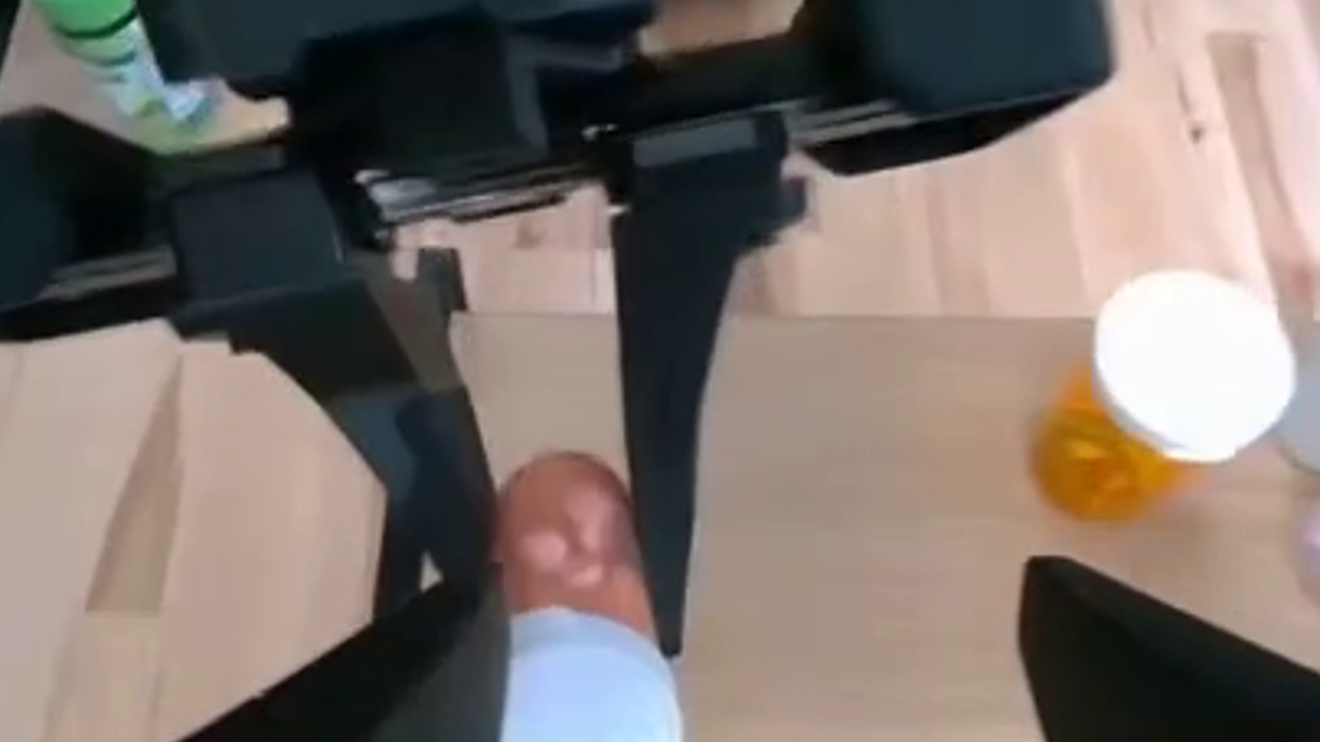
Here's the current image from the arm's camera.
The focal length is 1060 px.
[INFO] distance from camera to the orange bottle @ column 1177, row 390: 23.9 cm
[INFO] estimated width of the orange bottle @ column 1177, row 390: 3.8 cm
